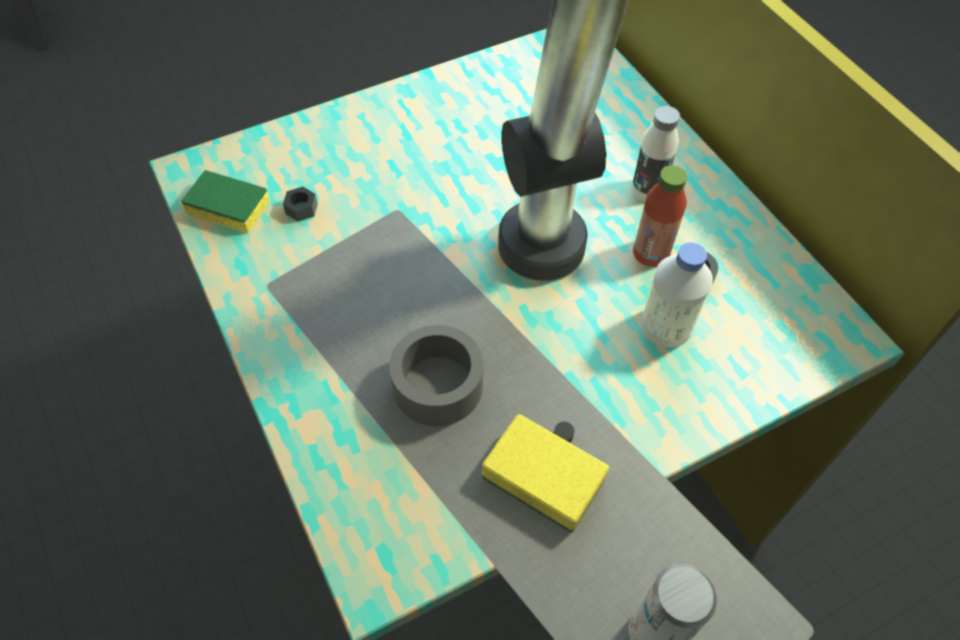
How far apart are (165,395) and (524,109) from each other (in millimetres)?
990

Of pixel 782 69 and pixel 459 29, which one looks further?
pixel 459 29

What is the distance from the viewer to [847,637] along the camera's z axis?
1461 millimetres

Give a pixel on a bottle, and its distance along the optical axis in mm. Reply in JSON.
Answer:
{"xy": [655, 151], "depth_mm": 1030}

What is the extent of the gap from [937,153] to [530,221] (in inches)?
16.96

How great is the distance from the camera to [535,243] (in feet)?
3.302

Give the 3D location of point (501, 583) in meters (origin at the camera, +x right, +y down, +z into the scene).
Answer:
(0.039, 0.477, 1.506)

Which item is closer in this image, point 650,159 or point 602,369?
point 602,369

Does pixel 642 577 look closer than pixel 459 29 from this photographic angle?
Yes

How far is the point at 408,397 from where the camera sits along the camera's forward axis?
883mm

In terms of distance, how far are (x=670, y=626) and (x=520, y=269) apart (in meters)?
0.473

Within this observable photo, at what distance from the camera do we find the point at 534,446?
0.869 meters

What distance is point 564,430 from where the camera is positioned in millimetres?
901

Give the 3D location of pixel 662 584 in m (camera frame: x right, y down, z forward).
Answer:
(0.151, 0.219, 0.690)

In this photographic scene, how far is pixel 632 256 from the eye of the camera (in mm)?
1054

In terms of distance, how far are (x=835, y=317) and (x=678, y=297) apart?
24.1 centimetres

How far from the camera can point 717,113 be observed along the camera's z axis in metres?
1.143

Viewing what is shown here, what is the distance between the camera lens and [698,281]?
35.14 inches
